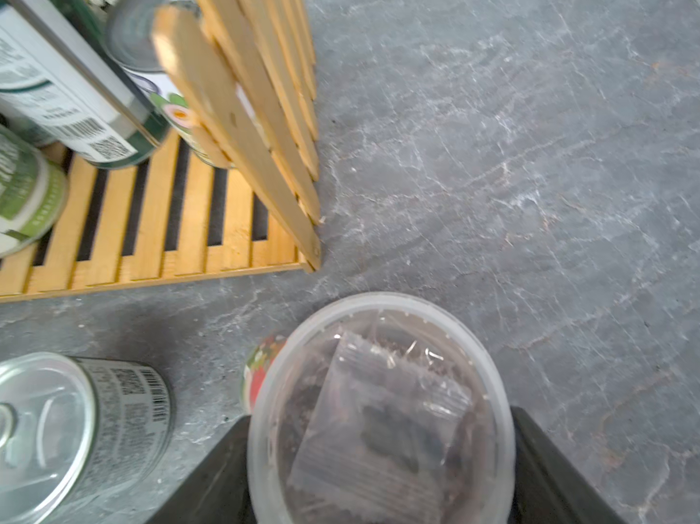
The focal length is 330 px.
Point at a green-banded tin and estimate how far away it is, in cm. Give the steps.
Position in the image: (54, 432)
Edges: (9, 360), (74, 509)
Size in the image = √((74 - 9)² + (509 - 360)²) = 163 px
Actual size ≈ 7.6 cm
Distance from the camera = focal length · actual size / size in the image = 330 · 7.6 / 163 = 15.4 cm
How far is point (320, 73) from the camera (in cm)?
30.4
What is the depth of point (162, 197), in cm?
24.5
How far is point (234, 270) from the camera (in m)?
0.222
